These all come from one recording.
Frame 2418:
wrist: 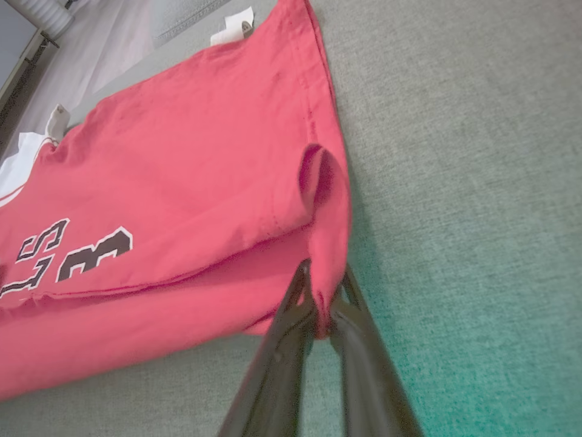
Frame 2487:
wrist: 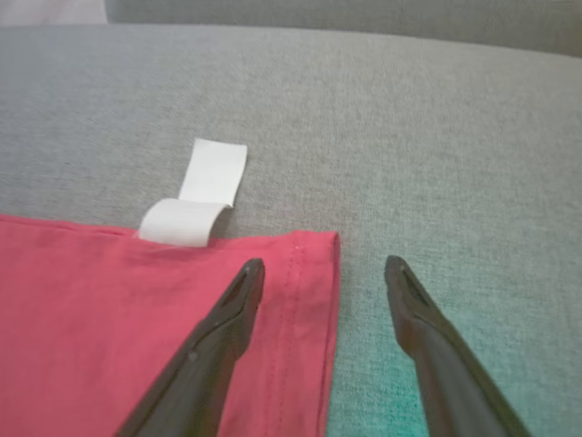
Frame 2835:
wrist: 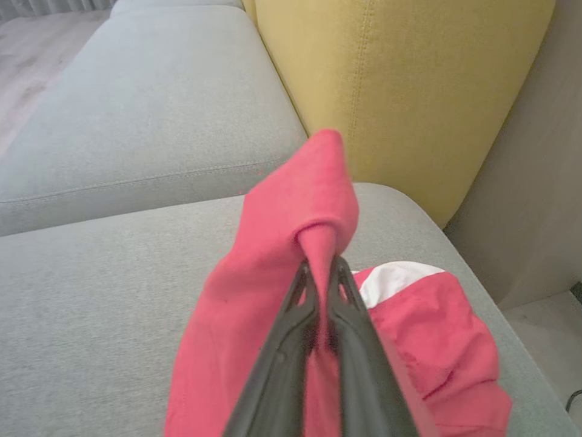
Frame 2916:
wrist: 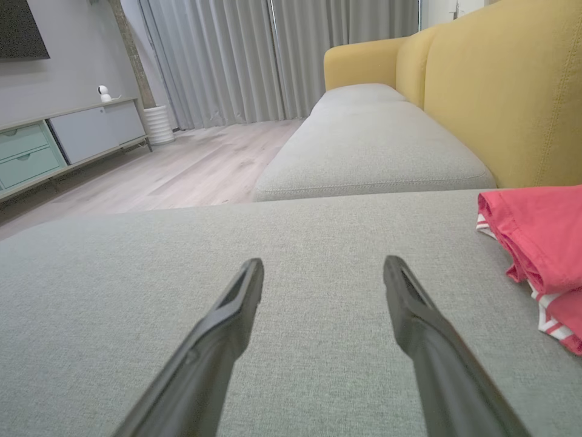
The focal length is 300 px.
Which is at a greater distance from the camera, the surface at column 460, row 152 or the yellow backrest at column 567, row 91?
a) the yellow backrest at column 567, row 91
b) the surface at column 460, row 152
b

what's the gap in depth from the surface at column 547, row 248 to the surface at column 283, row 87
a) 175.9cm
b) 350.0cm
b

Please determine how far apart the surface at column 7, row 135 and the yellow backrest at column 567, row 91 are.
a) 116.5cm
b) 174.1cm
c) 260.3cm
c

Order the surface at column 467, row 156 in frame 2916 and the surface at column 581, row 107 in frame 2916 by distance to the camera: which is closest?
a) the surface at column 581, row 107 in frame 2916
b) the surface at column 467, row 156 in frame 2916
a

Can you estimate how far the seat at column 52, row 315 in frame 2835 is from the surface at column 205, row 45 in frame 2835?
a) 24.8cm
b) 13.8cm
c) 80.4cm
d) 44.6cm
c

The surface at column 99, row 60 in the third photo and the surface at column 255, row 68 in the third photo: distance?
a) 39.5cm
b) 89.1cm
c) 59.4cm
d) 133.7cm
a

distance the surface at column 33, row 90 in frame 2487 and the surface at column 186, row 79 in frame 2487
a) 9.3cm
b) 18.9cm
a

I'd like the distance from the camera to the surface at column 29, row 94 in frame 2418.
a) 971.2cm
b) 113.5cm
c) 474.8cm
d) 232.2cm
d

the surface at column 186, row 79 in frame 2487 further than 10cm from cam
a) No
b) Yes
b

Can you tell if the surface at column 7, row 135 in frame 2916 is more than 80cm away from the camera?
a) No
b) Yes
b

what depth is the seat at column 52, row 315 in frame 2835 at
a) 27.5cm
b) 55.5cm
a

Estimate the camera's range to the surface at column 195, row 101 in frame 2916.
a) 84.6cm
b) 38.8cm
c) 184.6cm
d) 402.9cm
d

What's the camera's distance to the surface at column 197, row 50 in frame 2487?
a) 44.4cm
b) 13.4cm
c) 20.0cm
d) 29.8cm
c

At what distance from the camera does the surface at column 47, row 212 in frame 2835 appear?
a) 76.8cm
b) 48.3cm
b

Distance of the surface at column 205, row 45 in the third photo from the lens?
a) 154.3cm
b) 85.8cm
b

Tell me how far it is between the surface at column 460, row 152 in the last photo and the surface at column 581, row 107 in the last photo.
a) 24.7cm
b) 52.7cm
a

